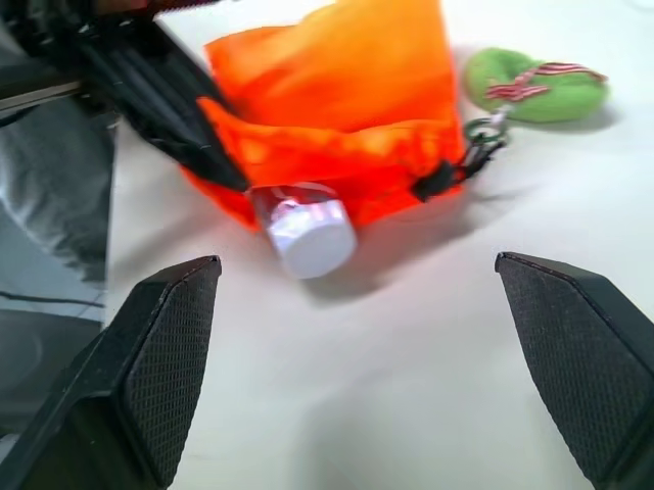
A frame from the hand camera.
How far does the white tube near x=306, y=234 lie from the point of view of this shot? Report lengths in cm. Answer in a sentence.
I'd say 15.1 cm.
From the camera, how far is point x=503, y=236? Report lengths in cm. Tell me briefly.
Estimated at 18.8 cm.
Are the camera and point x=195, y=358 more than 10 cm apart?
No.
Distance of point x=119, y=49 from camera < 30 cm?
Yes.
Can you tell how far point x=222, y=181 is from the camera? Report lengths in cm. Tell me briefly.
Around 14.2 cm.
